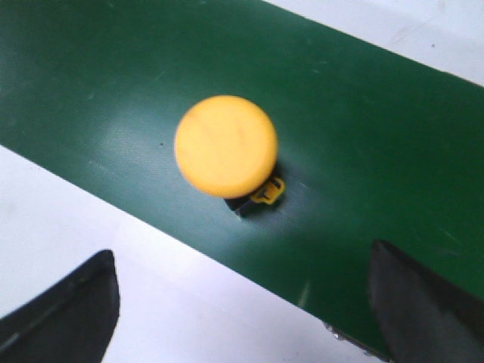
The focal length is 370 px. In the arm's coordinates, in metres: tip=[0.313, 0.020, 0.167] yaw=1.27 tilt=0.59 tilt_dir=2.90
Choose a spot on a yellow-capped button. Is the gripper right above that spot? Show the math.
Yellow-capped button: pixel (225, 139)
Going straight down, the gripper lands at: (255, 268)
Error right in the picture ≈ -0.007 m
Error up in the picture ≈ 0.047 m
Picture right, in the arm's axes = (cos(yaw), sin(yaw)) = (cos(1.27), sin(1.27)) = (0.296, 0.955)
Picture up, in the arm's axes = (-sin(yaw), cos(yaw)) = (-0.955, 0.296)
Move = error right · picture right + error up · picture up = -0.007 · (0.296, 0.955) + 0.047 · (-0.955, 0.296) = (-0.047, 0.007) m
Goal = tip + move = (0.313, 0.020) + (-0.047, 0.007) = (0.266, 0.027) m
Length of the move = √((-0.047)² + 0.007²) = 0.048 m
Lined up (within 0.02 m)? 0.048 ≥ 0.02, so no
